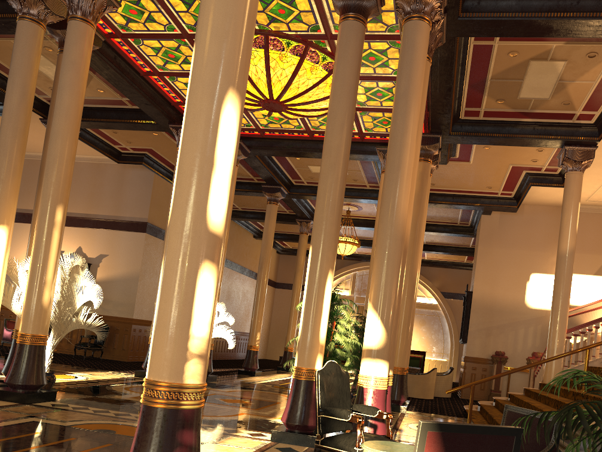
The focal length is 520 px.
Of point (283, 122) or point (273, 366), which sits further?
point (273, 366)

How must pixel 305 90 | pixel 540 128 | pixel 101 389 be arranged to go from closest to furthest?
pixel 101 389
pixel 305 90
pixel 540 128

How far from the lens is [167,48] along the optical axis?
10318mm

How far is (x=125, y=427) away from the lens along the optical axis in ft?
19.6

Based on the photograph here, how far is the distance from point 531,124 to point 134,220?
38.7 feet

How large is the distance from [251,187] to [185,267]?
14807 mm

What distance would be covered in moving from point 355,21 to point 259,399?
264 inches

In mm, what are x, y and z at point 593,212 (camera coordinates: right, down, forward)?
(8932, -443, 15567)

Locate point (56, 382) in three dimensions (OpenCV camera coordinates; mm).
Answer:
(-4341, 2804, 9347)

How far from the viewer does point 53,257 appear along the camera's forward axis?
7541mm

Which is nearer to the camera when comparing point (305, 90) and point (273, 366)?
point (305, 90)

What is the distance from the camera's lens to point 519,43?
8.44 m

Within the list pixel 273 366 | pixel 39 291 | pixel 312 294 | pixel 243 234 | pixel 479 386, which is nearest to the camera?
pixel 312 294

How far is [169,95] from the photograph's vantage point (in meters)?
12.2

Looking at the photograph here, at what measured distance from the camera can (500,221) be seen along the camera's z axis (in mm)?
16433

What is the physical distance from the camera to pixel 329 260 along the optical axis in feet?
21.2

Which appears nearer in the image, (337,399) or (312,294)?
(337,399)

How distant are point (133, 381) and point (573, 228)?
9.65 m

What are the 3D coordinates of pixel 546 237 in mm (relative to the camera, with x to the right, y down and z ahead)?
(7702, 332, 15936)

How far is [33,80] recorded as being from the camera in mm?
8354

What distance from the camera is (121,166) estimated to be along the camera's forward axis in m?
17.5

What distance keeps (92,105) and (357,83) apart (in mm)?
8577

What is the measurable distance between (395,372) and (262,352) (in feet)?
60.6
